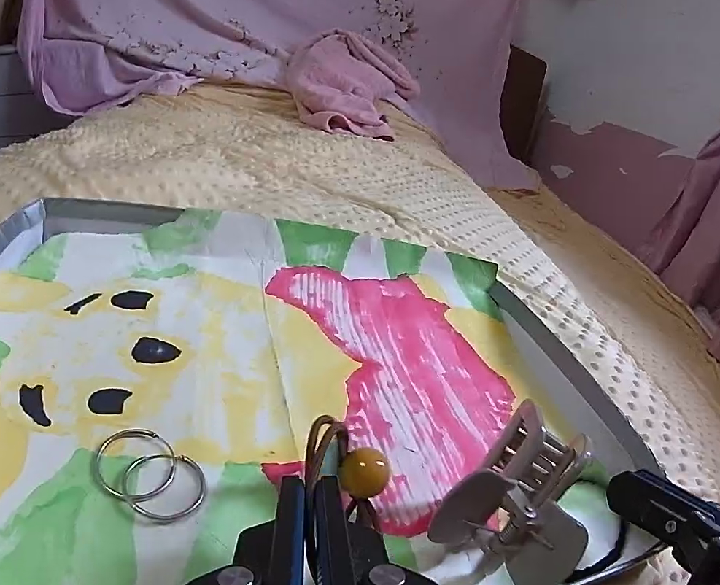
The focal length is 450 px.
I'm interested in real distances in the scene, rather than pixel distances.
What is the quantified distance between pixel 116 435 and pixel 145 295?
0.335 feet

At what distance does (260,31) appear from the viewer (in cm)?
114.9

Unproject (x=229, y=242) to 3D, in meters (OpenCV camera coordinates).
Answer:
(-0.083, -0.034, 0.280)

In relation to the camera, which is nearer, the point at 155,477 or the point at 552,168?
the point at 155,477

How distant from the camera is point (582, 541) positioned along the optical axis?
0.108m

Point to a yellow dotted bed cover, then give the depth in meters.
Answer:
[386,174], 0.702 meters

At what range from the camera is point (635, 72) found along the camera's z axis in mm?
1165

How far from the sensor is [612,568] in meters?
0.120

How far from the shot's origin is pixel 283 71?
1.112 metres

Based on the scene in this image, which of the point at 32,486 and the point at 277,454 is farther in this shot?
the point at 277,454

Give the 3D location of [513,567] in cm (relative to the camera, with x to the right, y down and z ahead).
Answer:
(5.4, 8.7, 12.2)

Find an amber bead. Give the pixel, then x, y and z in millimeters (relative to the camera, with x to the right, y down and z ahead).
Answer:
[363,470], at (2, 56, 134)

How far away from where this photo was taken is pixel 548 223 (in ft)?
3.802

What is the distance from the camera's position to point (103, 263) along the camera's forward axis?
23.5 centimetres

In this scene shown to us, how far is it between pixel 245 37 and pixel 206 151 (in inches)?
31.84

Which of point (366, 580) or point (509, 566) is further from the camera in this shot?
point (509, 566)

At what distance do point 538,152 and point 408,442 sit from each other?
1.765 meters

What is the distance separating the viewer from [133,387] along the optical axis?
0.166 meters

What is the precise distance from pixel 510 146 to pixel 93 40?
1458 millimetres
